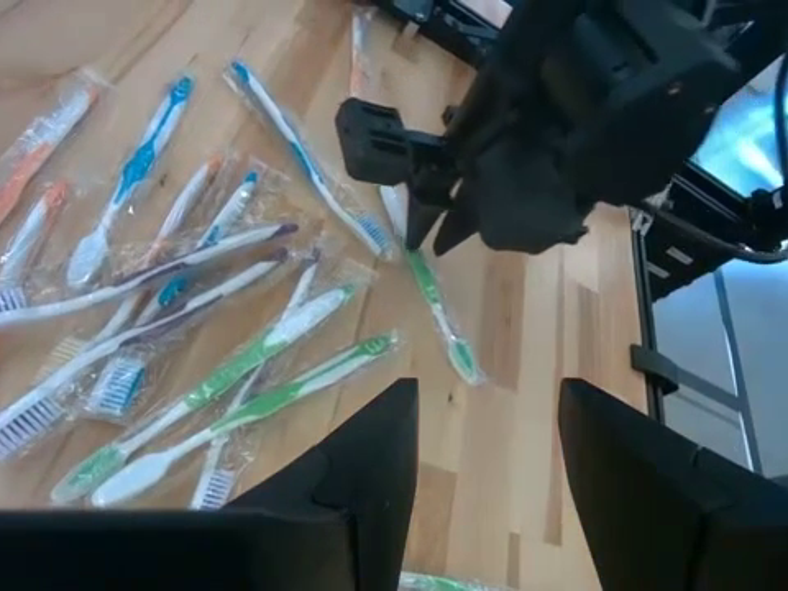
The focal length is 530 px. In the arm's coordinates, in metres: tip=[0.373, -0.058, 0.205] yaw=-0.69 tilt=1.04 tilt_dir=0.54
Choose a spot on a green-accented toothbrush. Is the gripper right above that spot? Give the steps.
Green-accented toothbrush: at (142, 475)
Spot straight below the gripper: (259, 553)
Gap right in the picture ≈ -0.063 m
Gap up in the picture ≈ 0.029 m
Picture right, in the arm's axes = (cos(yaw), sin(yaw)) = (cos(-0.69), sin(-0.69)) = (0.771, -0.637)
Picture up, in the arm's axes = (-sin(yaw), cos(yaw)) = (0.637, 0.771)
Move = gap right × picture right + gap up × picture up = -0.063 × (0.771, -0.637) + 0.029 × (0.637, 0.771) = (-0.030, 0.062) m
New position = tip + move = (0.373, -0.058) + (-0.030, 0.062) = (0.343, 0.004) m
Length of the move = √((-0.030)² + 0.062²) = 0.069 m
Lined up (within 0.02 m)? 0.069 ≥ 0.02, so no
